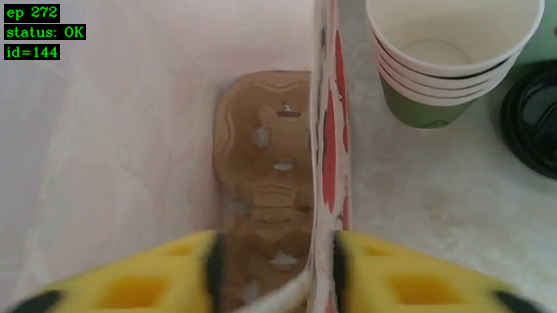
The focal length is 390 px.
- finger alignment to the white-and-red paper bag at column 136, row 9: 76 mm to the left, then 26 mm up.
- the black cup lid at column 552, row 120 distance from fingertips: 295 mm.
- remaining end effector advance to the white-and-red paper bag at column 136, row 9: 145 mm.
